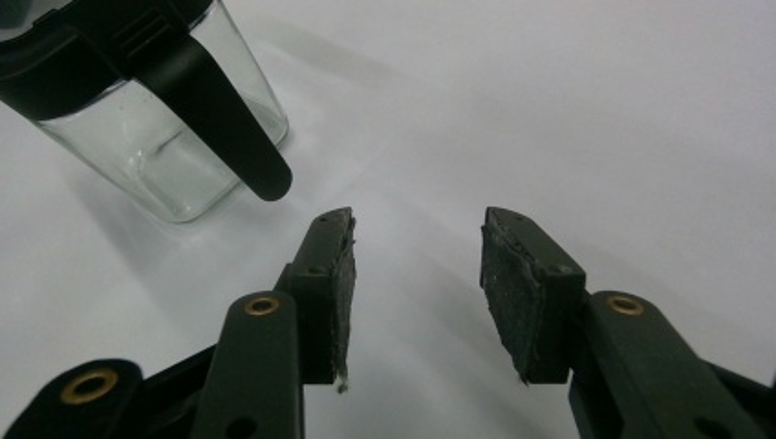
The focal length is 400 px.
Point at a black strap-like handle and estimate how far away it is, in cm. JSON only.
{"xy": [178, 72], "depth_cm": 10.3}
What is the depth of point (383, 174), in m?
0.164
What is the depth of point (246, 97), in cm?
15.4
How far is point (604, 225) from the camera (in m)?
0.134
